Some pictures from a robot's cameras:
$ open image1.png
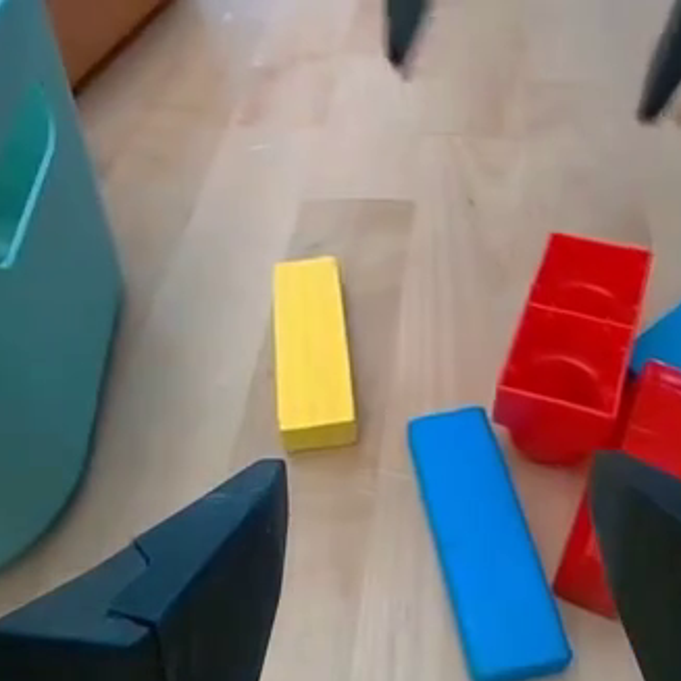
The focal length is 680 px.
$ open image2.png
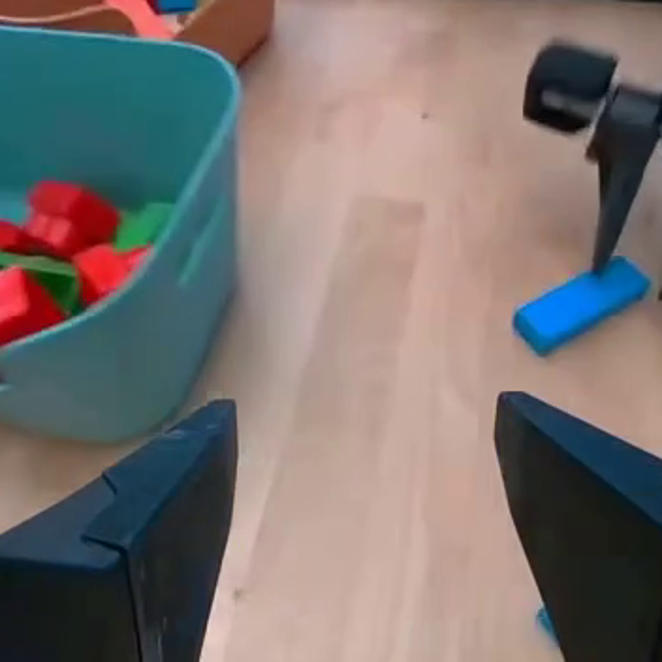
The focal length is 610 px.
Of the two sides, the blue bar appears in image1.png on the right.
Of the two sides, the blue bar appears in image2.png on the right.
